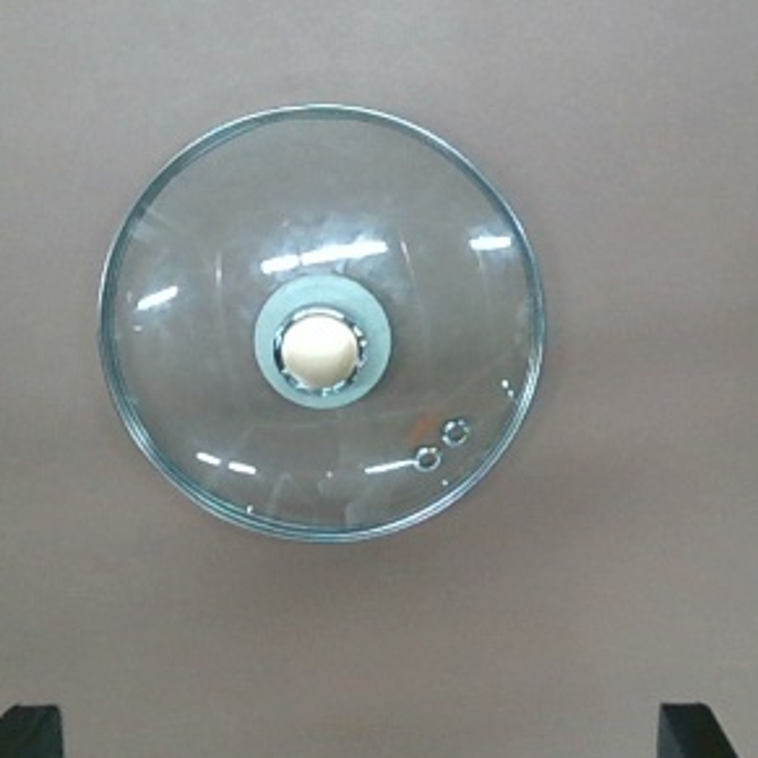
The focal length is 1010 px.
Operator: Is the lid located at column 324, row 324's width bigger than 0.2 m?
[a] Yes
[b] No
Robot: a
